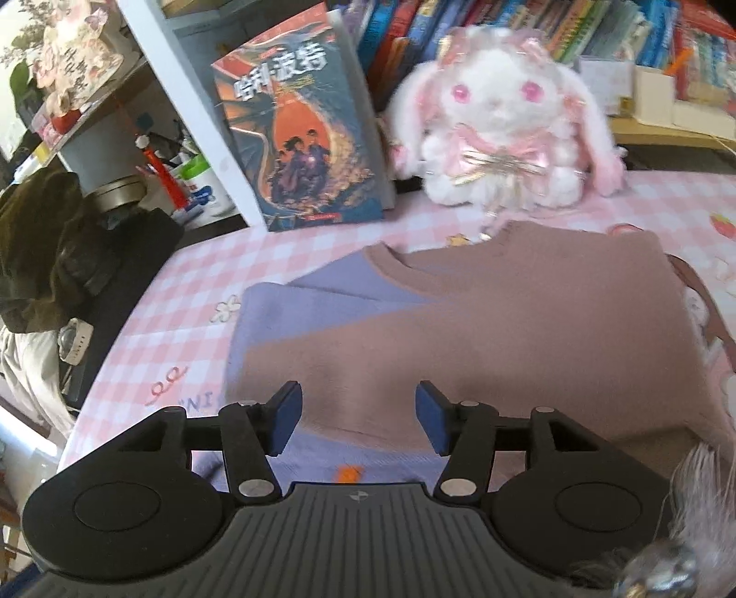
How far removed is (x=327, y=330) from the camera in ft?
0.802

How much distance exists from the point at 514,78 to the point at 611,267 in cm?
16.4

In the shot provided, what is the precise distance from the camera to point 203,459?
0.687 ft

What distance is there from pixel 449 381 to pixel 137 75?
60.4 centimetres

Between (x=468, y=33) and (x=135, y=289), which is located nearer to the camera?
(x=468, y=33)

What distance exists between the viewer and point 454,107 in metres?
0.249

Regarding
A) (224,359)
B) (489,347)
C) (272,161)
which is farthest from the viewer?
(272,161)

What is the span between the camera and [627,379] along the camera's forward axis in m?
0.147

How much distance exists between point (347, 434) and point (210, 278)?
0.298 metres

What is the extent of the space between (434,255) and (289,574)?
0.263m

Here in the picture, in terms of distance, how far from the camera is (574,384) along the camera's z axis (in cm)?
16.0

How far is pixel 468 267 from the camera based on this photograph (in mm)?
255

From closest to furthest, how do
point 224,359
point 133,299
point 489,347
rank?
point 489,347
point 224,359
point 133,299

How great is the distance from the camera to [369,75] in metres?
0.340

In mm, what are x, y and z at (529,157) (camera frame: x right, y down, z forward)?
(149, -128, 248)

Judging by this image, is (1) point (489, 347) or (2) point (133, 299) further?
(2) point (133, 299)

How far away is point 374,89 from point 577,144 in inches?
9.22

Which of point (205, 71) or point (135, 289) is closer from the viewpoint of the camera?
point (205, 71)

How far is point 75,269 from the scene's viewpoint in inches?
15.06

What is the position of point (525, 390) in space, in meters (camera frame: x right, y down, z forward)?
(0.093, 0.046, 0.169)

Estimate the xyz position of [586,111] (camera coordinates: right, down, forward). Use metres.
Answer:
(0.196, -0.166, 0.208)

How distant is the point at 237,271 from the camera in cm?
38.8

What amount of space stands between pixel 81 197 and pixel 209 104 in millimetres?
307
